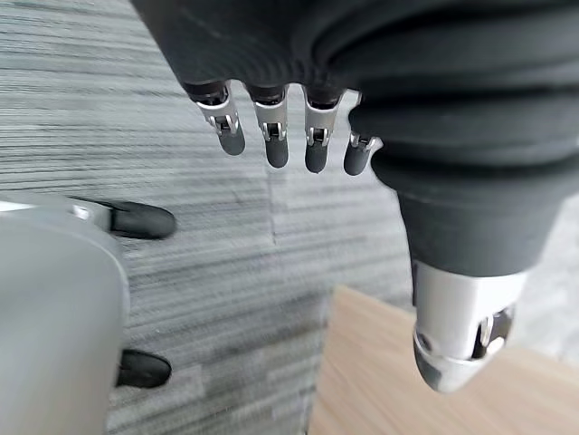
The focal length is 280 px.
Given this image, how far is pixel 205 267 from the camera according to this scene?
60.8 centimetres

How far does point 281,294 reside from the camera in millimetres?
686

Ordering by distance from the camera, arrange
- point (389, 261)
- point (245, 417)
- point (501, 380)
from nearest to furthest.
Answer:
point (501, 380) < point (245, 417) < point (389, 261)

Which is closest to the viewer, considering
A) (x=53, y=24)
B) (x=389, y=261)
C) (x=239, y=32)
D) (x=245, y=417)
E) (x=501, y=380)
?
(x=239, y=32)

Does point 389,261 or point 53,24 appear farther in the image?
point 389,261

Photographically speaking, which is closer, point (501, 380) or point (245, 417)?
point (501, 380)

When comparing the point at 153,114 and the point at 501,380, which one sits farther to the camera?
the point at 153,114

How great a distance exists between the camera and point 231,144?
181mm

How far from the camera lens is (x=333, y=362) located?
2.176 ft

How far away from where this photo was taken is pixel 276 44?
0.07 m

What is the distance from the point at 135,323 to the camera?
0.56m

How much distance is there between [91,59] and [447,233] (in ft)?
2.18

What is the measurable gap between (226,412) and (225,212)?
45.7 centimetres

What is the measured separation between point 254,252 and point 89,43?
1.590 feet

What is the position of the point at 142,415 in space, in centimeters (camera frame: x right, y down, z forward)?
(-31.2, 36.8, 58.1)

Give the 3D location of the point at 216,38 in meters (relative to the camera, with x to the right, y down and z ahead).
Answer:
(-0.020, -0.048, 0.070)

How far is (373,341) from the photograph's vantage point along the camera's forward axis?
0.56 m

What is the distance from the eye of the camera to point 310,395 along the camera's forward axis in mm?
748

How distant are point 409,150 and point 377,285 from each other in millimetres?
789

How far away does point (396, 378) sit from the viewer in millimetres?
503

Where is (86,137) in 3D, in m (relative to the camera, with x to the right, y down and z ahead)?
(-0.373, -0.171, 0.509)

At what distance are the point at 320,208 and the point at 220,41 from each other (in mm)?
644
